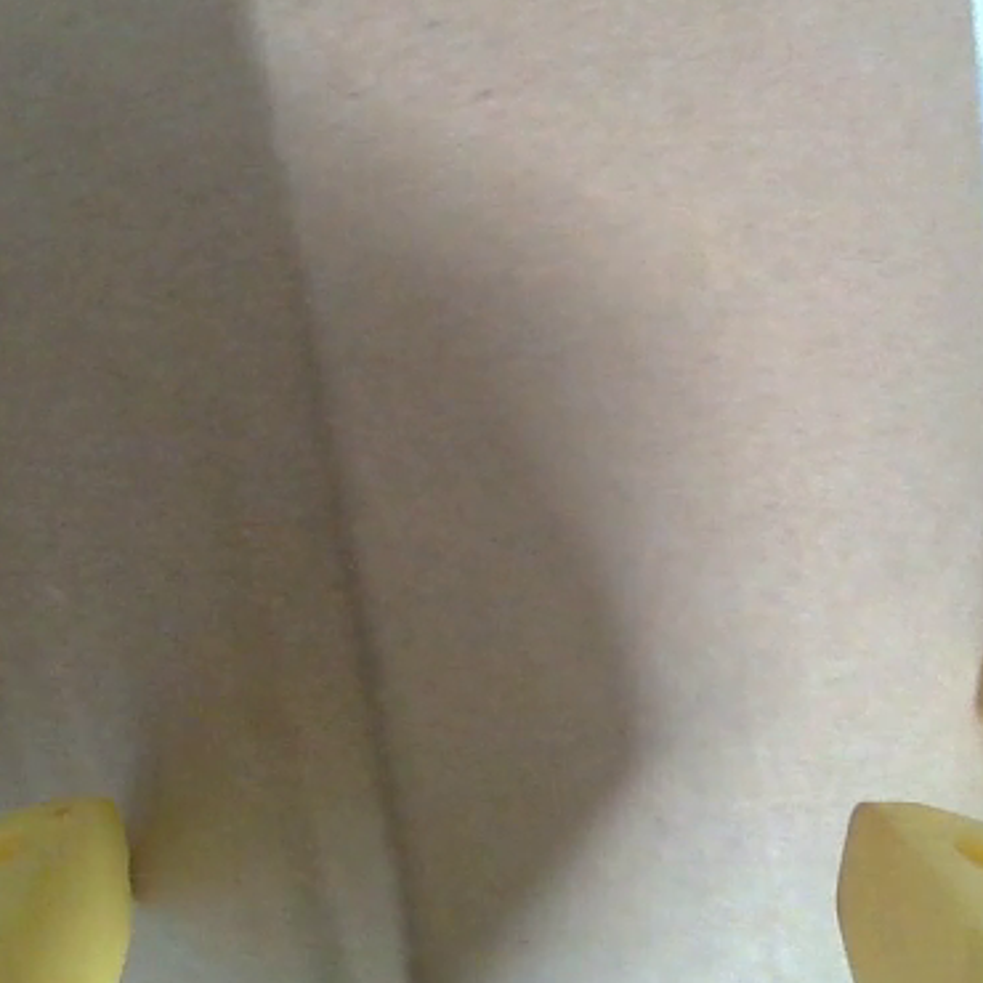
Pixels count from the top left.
<question>How far in the gripper's pointing direction does the brown corrugated-cardboard paper box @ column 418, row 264 lie beyond the fingertips in millimeters? Reply in plain English.</question>
<answer>To be level with the brown corrugated-cardboard paper box, the gripper must still advance 16 mm.</answer>
<question>What's the vertical misalignment between the gripper heading and the brown corrugated-cardboard paper box, seen in the wrist cam in millimeters? Reply in plain English.</question>
<answer>In the gripper's frame, the brown corrugated-cardboard paper box sits relative to its pointing line, up or down, at 49 mm up.</answer>
<question>How far to the side of the end effector does the brown corrugated-cardboard paper box lie in millimeters? Reply in plain English.</question>
<answer>Seen from the wrist camera, the brown corrugated-cardboard paper box is offset from the fingertips by 6 mm left.</answer>
